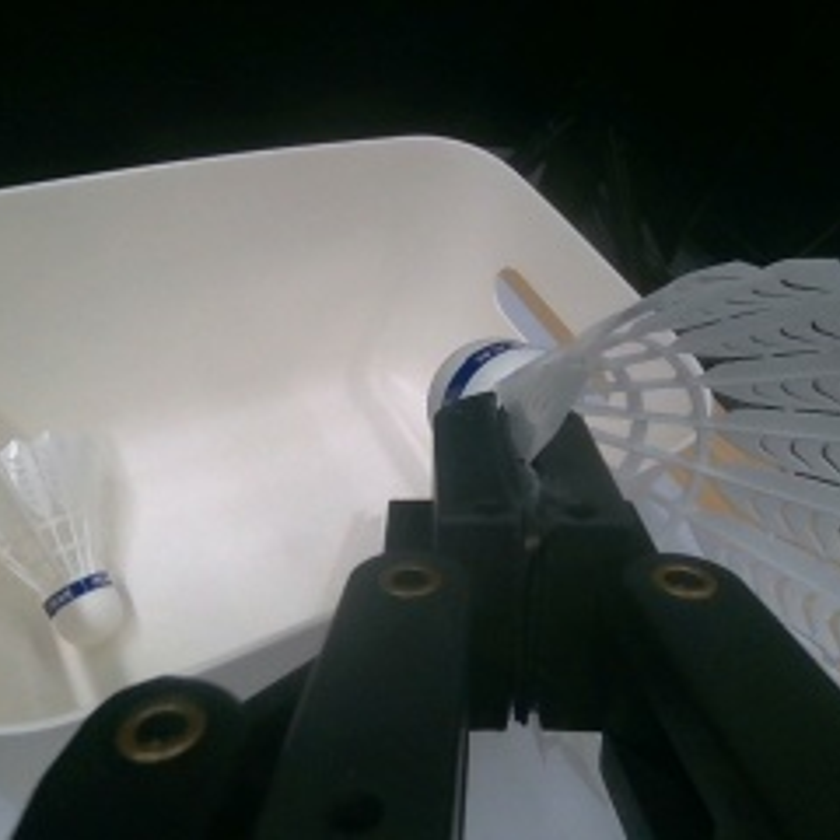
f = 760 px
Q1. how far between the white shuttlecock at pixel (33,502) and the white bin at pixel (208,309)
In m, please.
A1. 0.109 m.

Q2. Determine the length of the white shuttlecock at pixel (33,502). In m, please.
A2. 0.077 m.

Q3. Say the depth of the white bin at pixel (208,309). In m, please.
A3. 0.340 m.

